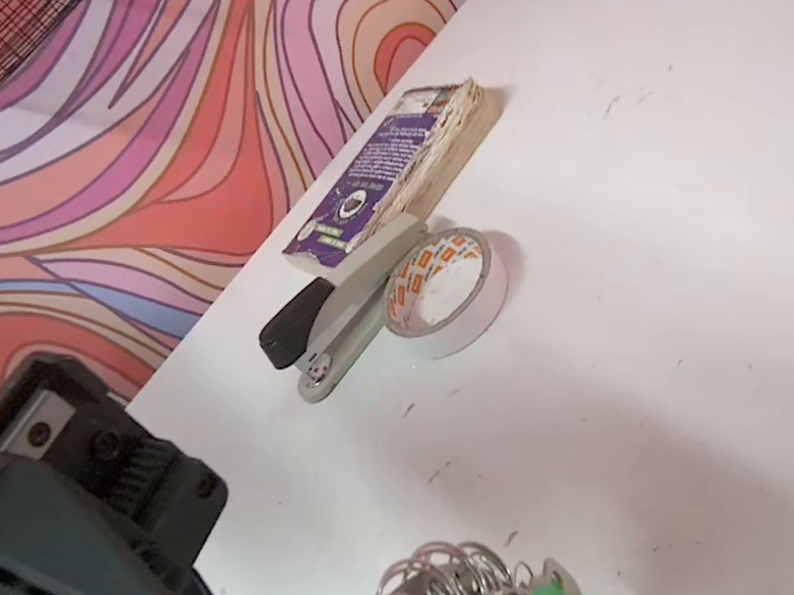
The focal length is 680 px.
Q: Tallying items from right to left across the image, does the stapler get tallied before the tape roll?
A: No
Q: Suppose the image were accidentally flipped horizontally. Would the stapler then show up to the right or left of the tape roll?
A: Right
